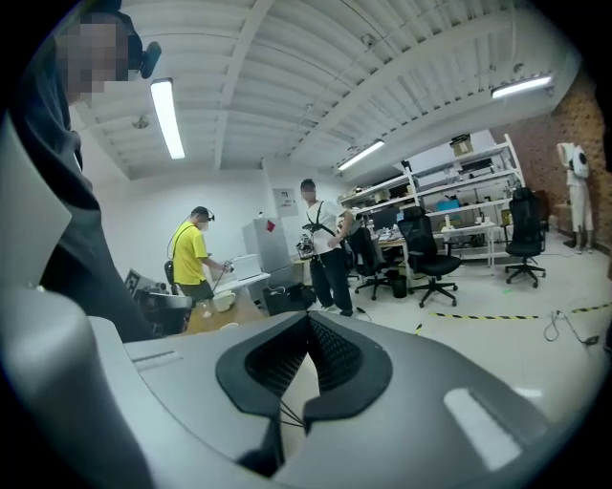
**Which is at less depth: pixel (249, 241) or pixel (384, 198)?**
Pixel (249, 241).

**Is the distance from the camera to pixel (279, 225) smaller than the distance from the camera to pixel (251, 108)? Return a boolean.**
False

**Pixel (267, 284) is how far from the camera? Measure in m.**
Approximately 1.89 m.

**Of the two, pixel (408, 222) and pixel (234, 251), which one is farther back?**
Pixel (234, 251).

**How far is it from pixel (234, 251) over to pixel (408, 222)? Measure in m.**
Approximately 2.66 m.

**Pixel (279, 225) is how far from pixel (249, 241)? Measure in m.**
Approximately 0.56 m.

